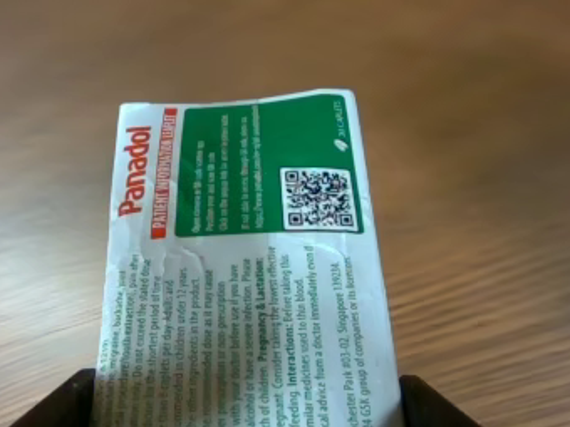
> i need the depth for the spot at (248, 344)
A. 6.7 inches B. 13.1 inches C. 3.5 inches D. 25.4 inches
C
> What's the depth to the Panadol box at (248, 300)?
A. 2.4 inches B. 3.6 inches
B
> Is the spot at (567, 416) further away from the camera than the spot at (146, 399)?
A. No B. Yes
B
